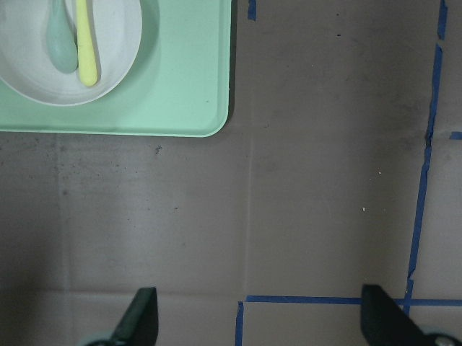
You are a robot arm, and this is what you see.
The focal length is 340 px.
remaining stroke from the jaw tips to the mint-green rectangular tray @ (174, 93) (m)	0.281
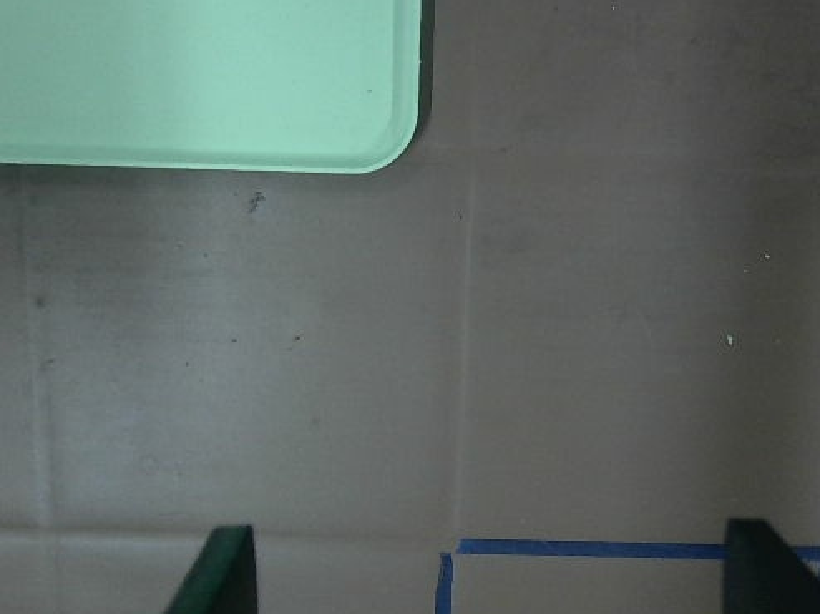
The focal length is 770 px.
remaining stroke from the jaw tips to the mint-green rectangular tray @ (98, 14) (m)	0.274
